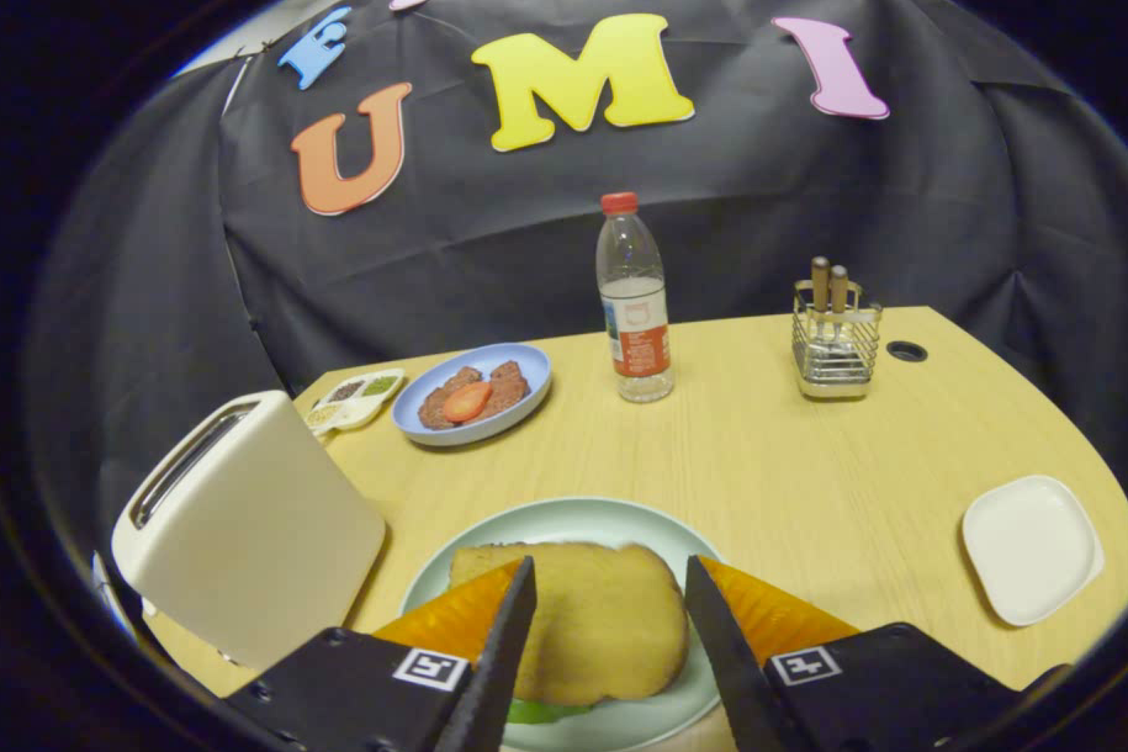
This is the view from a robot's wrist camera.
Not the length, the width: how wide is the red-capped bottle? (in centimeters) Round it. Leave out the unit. 6
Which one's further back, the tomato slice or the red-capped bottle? tomato slice
